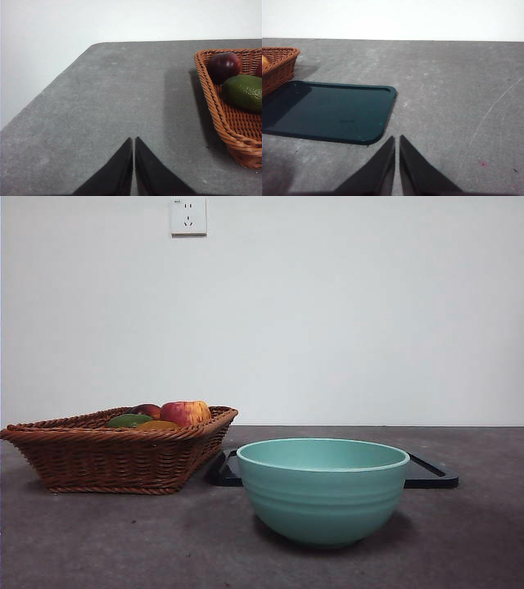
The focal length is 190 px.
1. How far left/right must the TCP travel to sit in line with the dark red fruit seen at (x=224, y=66) in millimetres? Use signs: + is right.
169
2. Is the dark red fruit seen at (x=224, y=66) higher or lower than the gripper's aim point in the wrist camera, and by what distance in millimetres? Count down as positive.
-3
3. Estimate the left/right move needed to align the gripper with the green fruit seen at (x=244, y=92). (in millimetres) Count right as positive.
166
4. Is the gripper going to be short of the dark red fruit seen at (x=224, y=66) even after moving 300 millimetres in the direction it points? (Y/N)
N
5. The gripper tips — how far from the basket seen at (x=212, y=102) in millimetres?
164
6. What's the camera's distance to the green fruit seen at (x=244, y=92) in millimetres?
282
